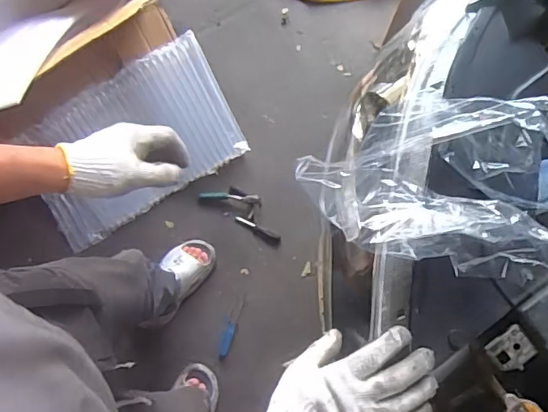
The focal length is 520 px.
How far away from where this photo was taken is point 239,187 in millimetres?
1632

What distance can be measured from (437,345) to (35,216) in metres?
1.428

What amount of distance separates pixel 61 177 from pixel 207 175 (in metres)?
1.083

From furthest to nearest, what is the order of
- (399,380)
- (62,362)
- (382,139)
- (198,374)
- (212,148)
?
(212,148) > (198,374) > (382,139) > (399,380) > (62,362)

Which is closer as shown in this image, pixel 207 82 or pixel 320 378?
pixel 320 378

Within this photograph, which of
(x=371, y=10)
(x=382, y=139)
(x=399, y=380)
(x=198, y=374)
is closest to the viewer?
(x=399, y=380)

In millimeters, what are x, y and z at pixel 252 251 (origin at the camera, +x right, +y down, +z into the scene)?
(-64, 141, 1616)

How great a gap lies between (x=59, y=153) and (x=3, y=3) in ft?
4.614

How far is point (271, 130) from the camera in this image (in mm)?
1726

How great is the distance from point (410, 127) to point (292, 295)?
1059mm

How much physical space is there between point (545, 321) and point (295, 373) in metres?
0.283

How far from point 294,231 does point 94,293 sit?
821 mm

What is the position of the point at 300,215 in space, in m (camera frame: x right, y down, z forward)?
(0.081, 0.028, 1.590)

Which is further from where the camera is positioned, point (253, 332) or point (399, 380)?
point (253, 332)

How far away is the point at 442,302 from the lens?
0.574 m

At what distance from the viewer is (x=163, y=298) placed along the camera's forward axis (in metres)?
1.265

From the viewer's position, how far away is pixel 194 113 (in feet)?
5.295

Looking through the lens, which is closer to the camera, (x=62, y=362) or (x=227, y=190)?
(x=62, y=362)

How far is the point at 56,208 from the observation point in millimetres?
1619

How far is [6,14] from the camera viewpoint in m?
1.711

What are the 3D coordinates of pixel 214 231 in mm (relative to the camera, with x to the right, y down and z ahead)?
(-187, 80, 1646)

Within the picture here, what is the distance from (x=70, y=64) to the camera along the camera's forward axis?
1545 mm

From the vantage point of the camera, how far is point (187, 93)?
1602 millimetres
